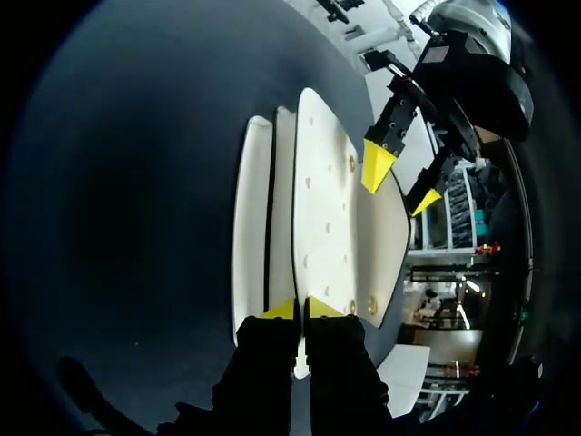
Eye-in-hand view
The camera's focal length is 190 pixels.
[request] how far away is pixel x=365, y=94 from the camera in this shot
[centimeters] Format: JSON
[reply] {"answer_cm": 45.5}
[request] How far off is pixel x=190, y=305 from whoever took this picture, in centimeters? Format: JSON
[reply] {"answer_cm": 10.2}
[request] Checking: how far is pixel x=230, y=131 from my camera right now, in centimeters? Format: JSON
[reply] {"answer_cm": 13.3}
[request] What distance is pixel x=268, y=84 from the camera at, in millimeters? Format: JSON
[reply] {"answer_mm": 167}
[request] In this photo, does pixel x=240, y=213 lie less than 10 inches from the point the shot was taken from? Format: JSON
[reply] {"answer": true}
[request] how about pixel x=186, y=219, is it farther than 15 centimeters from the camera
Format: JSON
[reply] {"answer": false}
